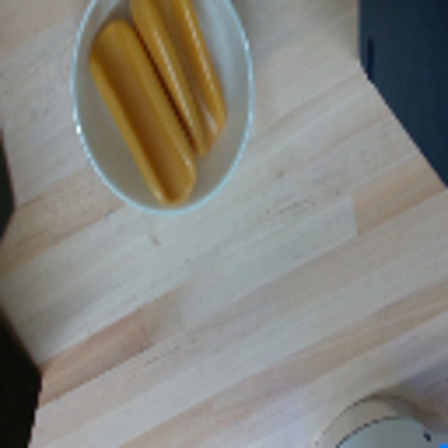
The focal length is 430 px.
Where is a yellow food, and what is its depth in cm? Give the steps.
Location: (124, 75)
Edges: (121, 125), (168, 102)
Size in the image = sqrt((168 - 121)**2 + (125 - 102)**2) = 52 px
Actual size ~ 3.2 cm
Distance from the camera = focal length * actual size / size in the image = 430 * 3.2 / 52 = 26.5 cm
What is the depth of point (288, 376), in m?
0.45
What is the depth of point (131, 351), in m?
0.41
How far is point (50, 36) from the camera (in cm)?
29.3
